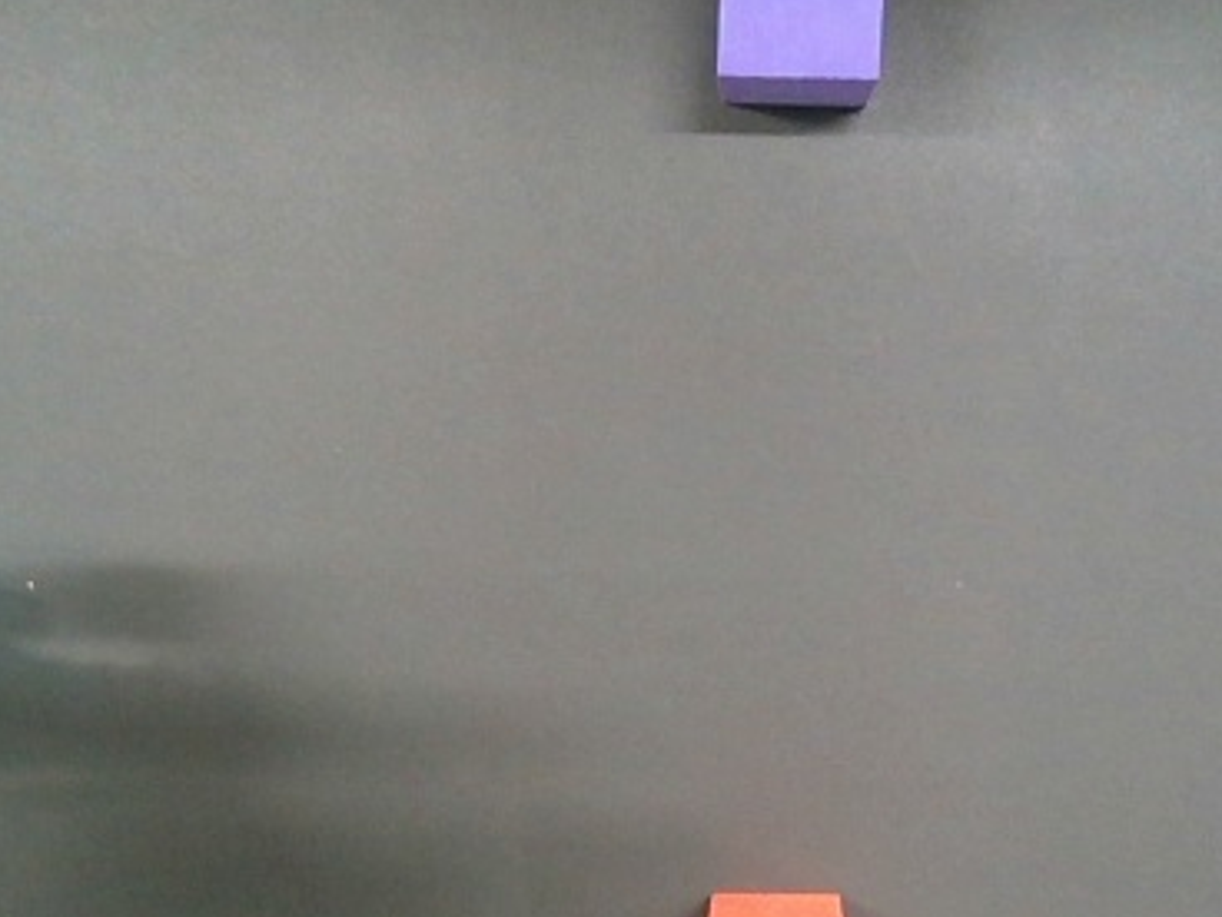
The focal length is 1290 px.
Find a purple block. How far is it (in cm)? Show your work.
Position in the image: (801, 11)
Edges: (718, 9), (881, 9)
Size in pixels = 881 - 718 = 163 px
Actual size ~ 6.0 cm
Depth = focal length * actual size / size in pixels = 1290 * 6.0 / 163 = 47.5 cm
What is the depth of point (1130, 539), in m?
0.560
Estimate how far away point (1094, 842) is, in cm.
58.3
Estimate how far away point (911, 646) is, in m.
0.575
